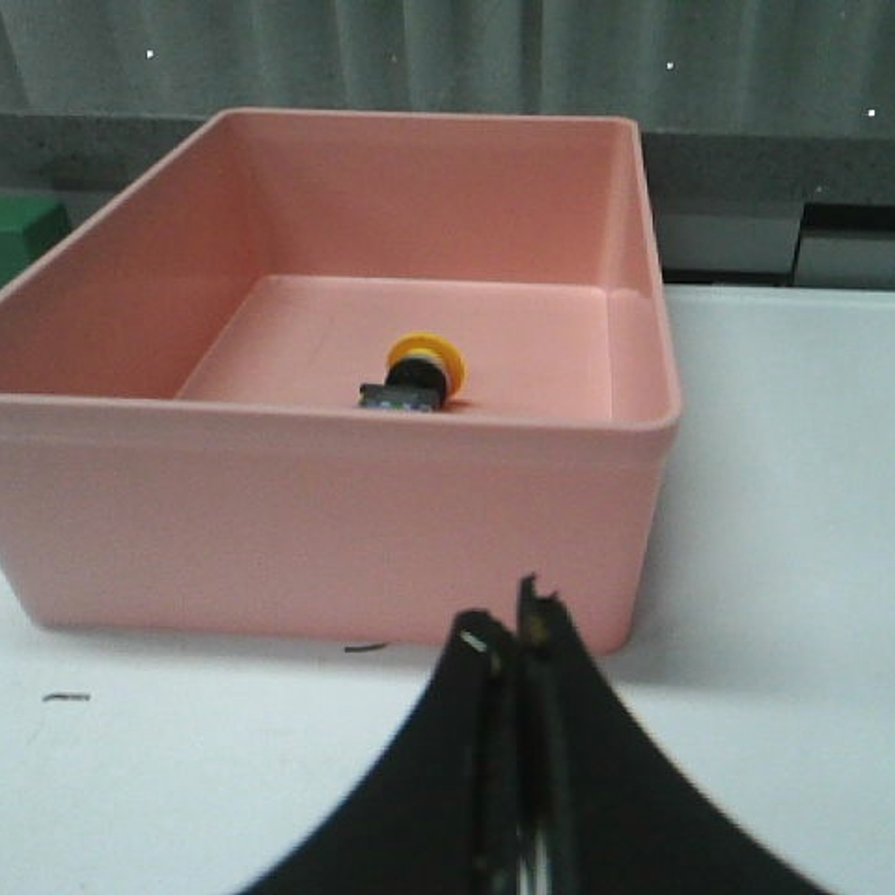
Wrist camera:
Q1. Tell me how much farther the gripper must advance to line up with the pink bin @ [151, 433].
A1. 15.7 cm from the fingertips.

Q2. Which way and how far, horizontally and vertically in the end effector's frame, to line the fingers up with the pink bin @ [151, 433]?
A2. Move 10.6 cm left and 2.7 cm down.

